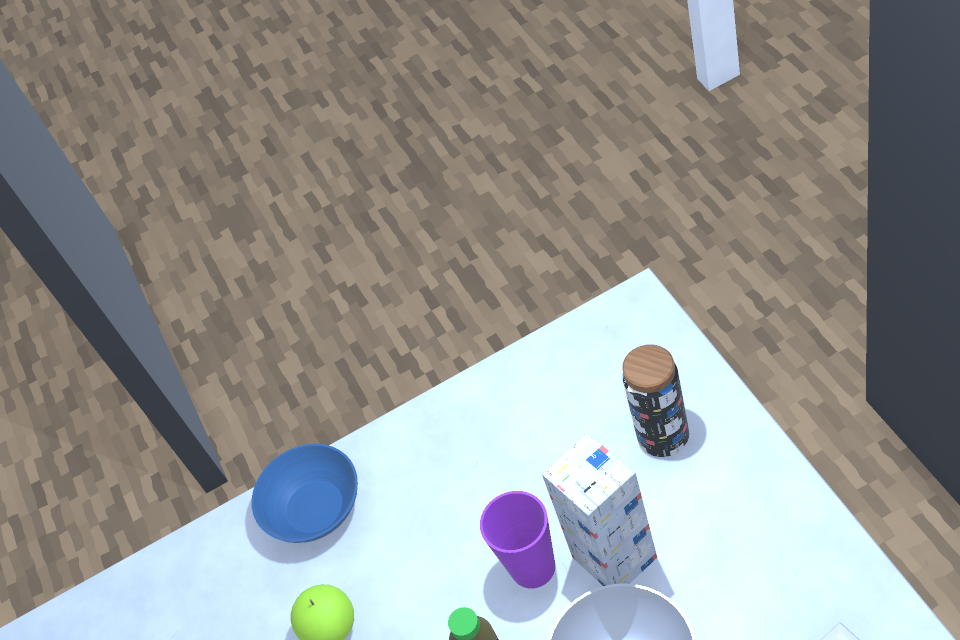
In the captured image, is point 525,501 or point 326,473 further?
point 326,473

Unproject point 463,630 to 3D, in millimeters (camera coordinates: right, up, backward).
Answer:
(-16, -306, -1332)

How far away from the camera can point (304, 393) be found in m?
2.52

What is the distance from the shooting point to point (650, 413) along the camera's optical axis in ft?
4.81

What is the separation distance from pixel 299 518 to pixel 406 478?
0.14 m

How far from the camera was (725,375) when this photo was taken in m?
1.59

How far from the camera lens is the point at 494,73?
9.597 ft

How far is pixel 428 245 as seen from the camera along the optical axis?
2672 millimetres

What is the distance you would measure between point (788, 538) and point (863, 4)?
1683 millimetres

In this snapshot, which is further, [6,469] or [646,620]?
[6,469]

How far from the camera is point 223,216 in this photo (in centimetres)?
284.8

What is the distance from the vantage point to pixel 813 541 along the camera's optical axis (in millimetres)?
1443

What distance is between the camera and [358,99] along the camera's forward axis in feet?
9.75

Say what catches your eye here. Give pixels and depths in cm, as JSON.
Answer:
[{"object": "cup", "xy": [517, 530], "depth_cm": 148.1}, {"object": "bowl", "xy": [305, 493], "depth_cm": 161.7}]

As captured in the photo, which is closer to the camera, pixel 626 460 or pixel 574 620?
pixel 574 620

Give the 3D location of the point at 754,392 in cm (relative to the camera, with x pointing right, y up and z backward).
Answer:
(47.0, -12.4, -230.9)

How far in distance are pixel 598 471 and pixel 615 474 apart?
0.057 feet

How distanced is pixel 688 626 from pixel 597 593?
0.336 feet
